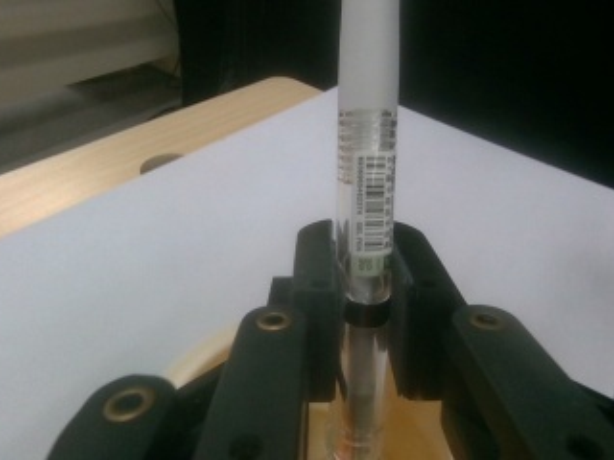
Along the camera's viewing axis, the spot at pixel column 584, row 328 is ten inches out.
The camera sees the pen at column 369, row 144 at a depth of three inches.
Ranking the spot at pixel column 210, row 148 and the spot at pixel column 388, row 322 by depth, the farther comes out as the spot at pixel column 210, row 148.
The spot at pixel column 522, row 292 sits eleven inches from the camera.
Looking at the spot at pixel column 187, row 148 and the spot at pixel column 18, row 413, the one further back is the spot at pixel column 187, row 148.
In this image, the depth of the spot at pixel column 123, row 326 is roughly nine inches.
